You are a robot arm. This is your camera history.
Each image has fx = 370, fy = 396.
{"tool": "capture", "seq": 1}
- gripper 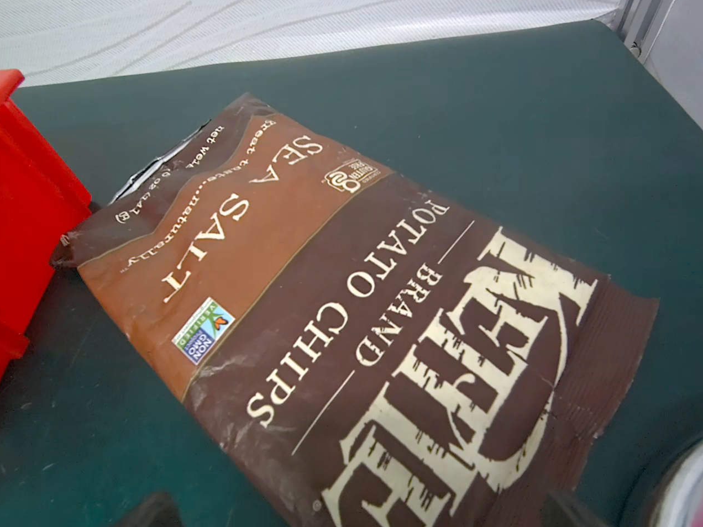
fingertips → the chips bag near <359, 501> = 46 mm.
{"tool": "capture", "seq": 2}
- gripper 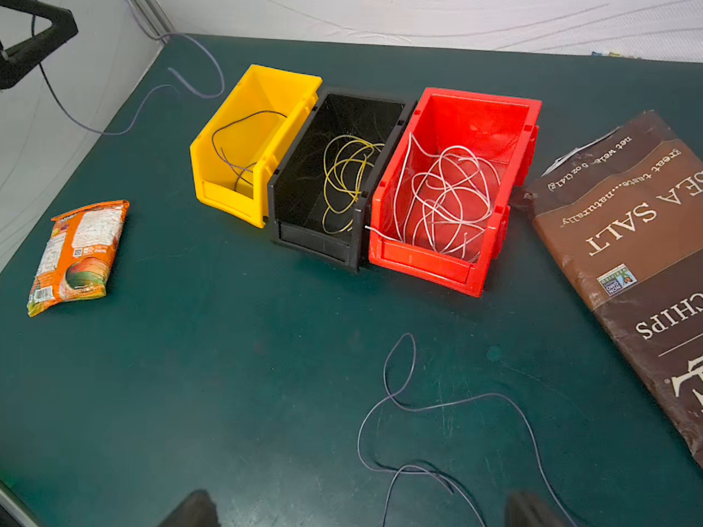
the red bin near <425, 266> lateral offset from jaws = 69 mm right.
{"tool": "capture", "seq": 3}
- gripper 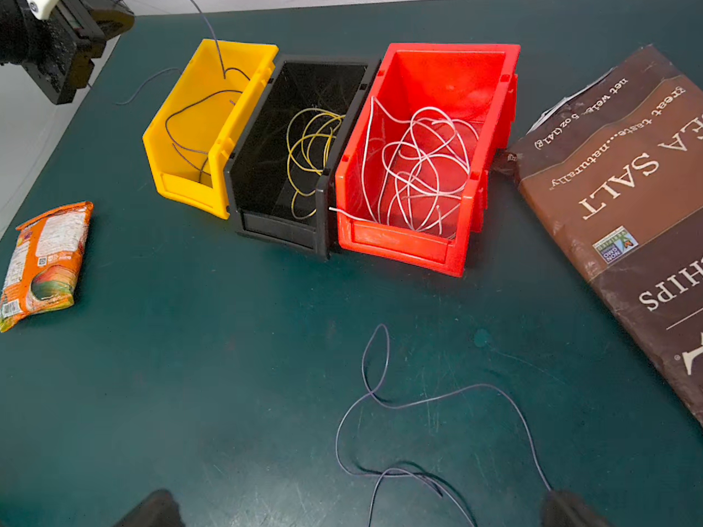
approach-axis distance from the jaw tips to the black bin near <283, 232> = 308 mm.
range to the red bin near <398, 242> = 339 mm.
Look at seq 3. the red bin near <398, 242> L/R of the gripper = Right.
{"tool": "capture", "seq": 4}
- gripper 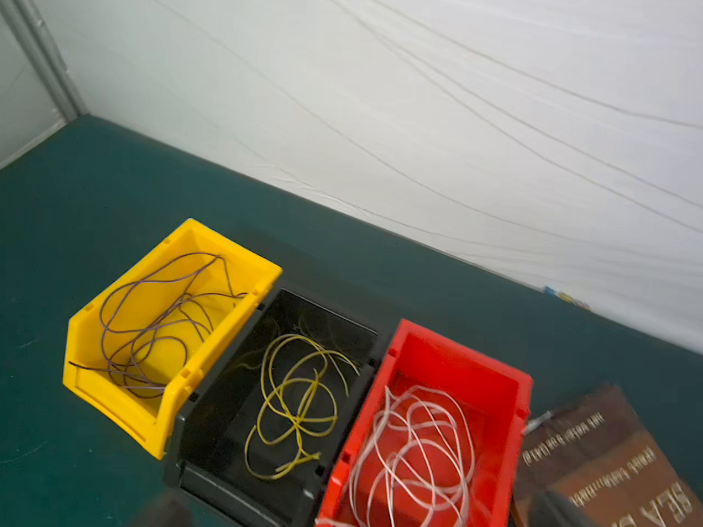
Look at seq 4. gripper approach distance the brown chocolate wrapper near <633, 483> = 169 mm.
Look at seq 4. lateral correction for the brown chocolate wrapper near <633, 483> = Right.
